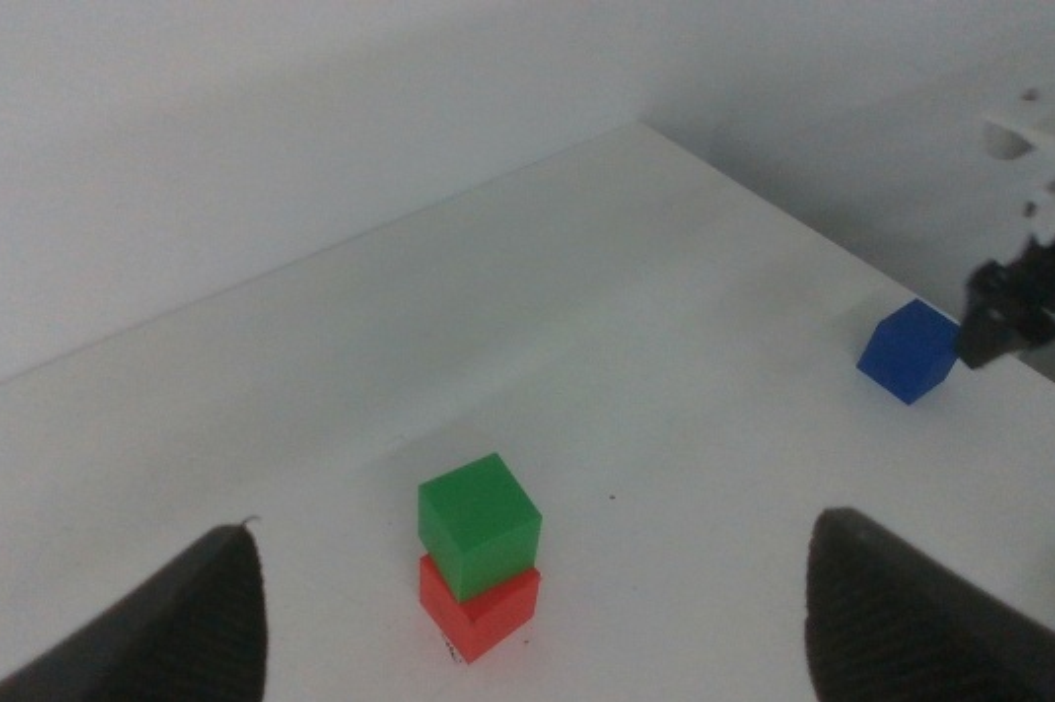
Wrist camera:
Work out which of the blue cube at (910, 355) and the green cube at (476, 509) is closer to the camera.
The green cube
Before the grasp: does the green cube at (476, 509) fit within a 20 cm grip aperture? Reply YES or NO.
YES
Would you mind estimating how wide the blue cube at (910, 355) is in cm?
Around 5.9 cm
